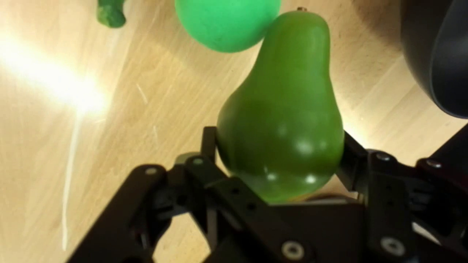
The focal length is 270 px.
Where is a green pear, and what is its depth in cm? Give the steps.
Pixel: (290, 106)
Edges: (218, 116), (335, 99)
Apparent size = √((335 - 218)² + (116 - 99)²) = 118 px
Actual size ≈ 5.9 cm
Depth = focal length · actual size / apparent size = 270 · 5.9 / 118 = 13.5 cm
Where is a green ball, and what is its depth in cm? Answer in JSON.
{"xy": [227, 23], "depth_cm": 13.6}
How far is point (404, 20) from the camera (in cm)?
18.8
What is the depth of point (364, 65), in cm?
24.0
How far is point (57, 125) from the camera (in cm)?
21.2
